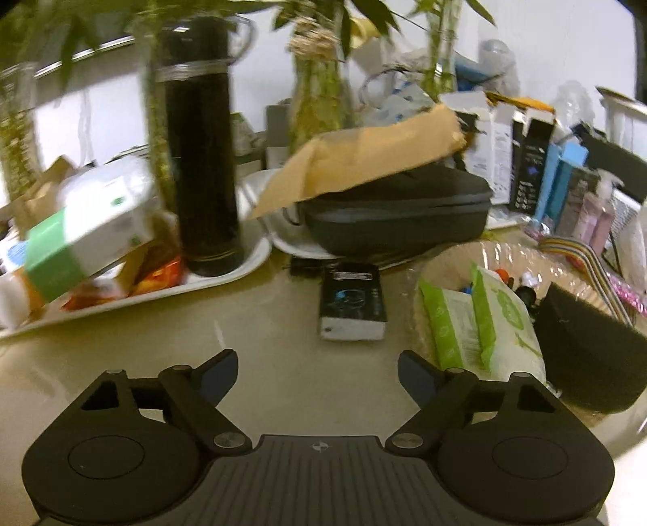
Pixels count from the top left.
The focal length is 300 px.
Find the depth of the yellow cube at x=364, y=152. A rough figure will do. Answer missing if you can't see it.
missing
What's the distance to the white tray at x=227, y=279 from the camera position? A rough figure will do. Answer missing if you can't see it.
approx. 25 cm
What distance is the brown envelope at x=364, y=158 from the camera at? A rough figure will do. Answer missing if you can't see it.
approx. 23 cm
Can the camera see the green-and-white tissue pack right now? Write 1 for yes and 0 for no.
1
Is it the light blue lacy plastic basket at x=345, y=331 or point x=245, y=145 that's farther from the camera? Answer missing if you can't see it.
missing
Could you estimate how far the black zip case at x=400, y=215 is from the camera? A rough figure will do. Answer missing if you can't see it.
approx. 24 cm
